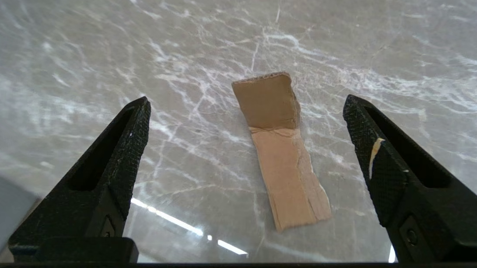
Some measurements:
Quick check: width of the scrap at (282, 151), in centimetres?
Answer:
4.0 centimetres
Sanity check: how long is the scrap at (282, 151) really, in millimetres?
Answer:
114 millimetres
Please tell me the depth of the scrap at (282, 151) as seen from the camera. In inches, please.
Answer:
9.2 inches
